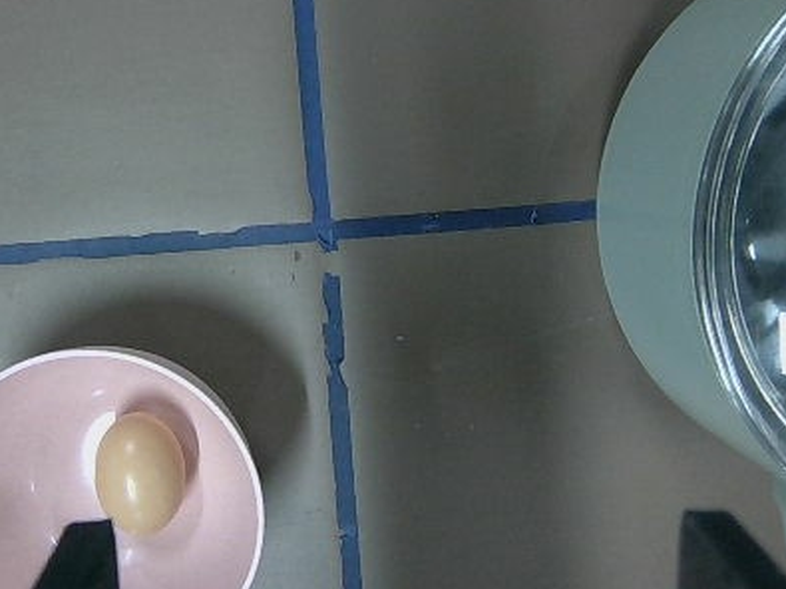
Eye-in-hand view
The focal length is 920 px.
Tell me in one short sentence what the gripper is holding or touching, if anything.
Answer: The gripper isn't holding or touching anything.
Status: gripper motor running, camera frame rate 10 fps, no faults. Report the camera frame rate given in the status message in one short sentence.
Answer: The camera frame rate is 10 fps.
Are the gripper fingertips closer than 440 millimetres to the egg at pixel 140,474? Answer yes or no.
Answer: yes
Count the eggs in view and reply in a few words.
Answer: One egg
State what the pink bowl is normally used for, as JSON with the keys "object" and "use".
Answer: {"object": "pink bowl", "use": "holding food or ingredients"}
